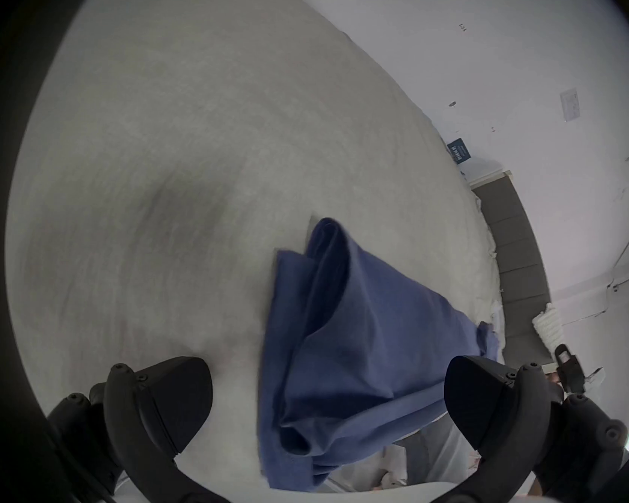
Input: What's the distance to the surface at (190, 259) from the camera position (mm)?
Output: 97 mm.
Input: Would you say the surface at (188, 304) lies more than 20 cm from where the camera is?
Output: No.
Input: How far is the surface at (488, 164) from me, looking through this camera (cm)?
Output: 100.0 cm.
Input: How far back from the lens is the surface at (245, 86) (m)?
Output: 0.145 m.
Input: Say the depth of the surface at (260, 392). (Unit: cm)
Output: 10.0 cm.
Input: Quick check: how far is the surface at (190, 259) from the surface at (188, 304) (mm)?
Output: 23 mm.
